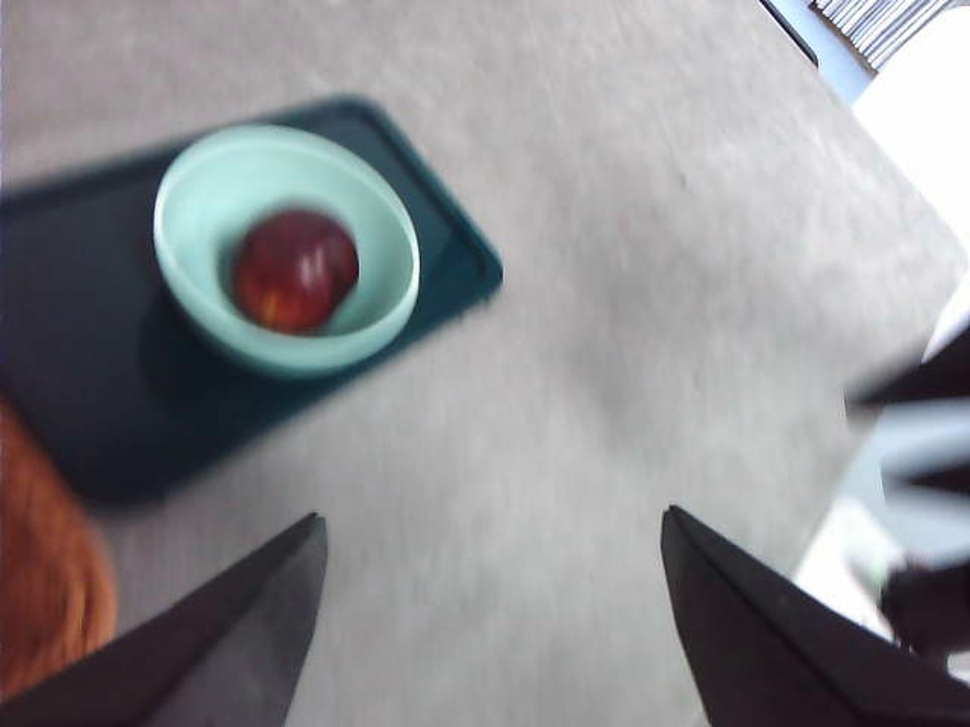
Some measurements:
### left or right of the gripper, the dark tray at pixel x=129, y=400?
left

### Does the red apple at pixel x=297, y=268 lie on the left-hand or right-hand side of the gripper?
left

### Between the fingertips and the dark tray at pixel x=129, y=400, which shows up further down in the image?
The fingertips

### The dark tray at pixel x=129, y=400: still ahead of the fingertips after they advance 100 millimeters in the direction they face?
Yes

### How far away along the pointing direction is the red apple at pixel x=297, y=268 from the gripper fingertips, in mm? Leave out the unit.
217

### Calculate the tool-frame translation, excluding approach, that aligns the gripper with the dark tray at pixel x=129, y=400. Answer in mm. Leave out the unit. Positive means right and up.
-168, -55

